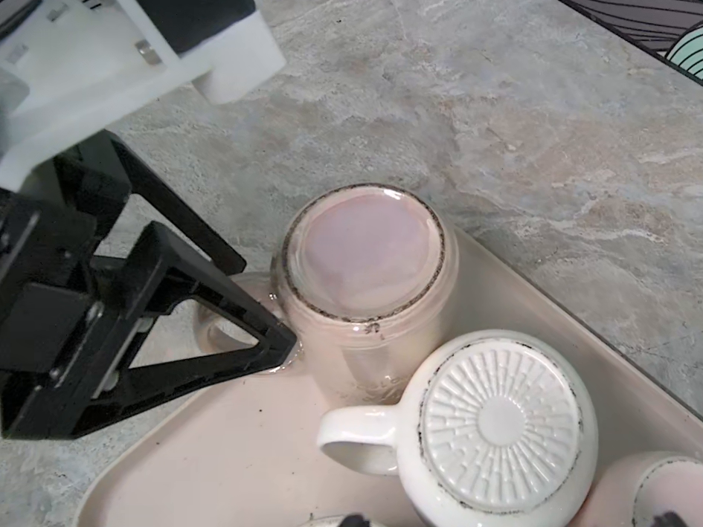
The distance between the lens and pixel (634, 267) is 13.4 inches.
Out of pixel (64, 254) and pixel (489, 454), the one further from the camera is pixel (489, 454).
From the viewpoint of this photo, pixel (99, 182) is 7.7 inches away.
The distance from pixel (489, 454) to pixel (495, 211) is 8.6 inches.
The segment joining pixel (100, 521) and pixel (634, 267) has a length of 14.0 inches.
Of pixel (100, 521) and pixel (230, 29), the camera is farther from pixel (100, 521).
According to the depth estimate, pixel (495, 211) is 15.2 inches from the camera.
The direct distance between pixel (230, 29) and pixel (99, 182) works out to 2.5 inches.
